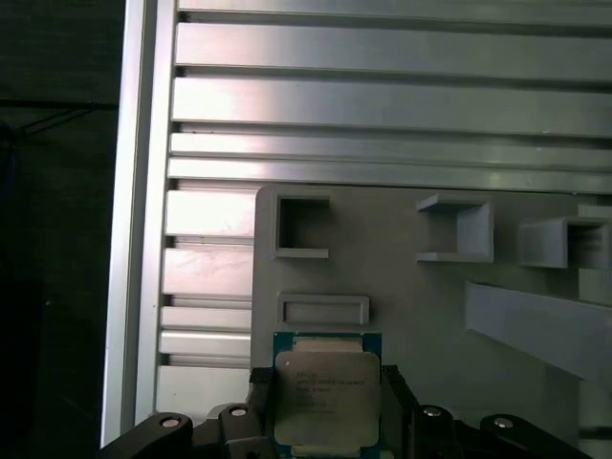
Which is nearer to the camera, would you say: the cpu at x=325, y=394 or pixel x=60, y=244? the cpu at x=325, y=394
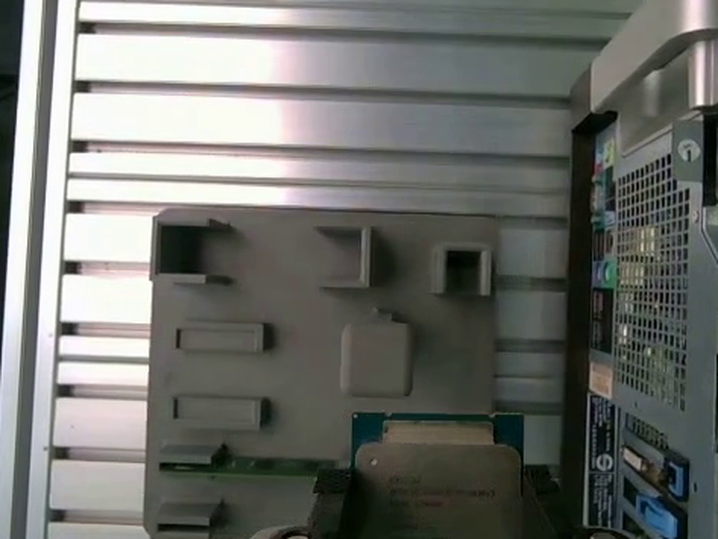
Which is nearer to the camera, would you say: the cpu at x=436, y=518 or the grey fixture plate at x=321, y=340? the cpu
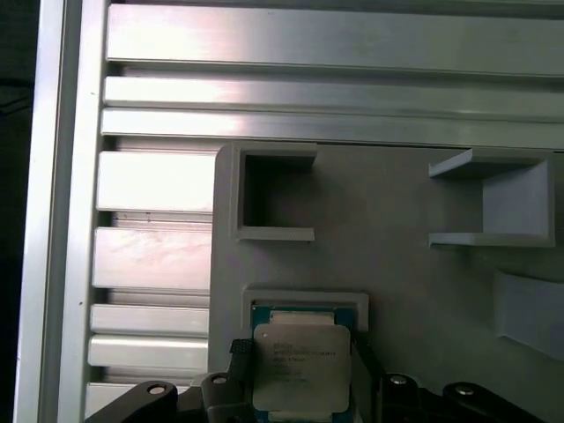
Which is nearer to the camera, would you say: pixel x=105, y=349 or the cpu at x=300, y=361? the cpu at x=300, y=361
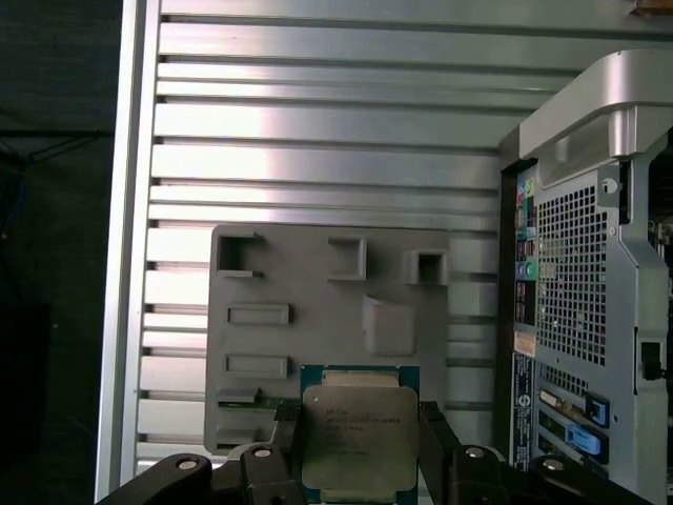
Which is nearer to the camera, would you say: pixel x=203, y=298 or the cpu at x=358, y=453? the cpu at x=358, y=453
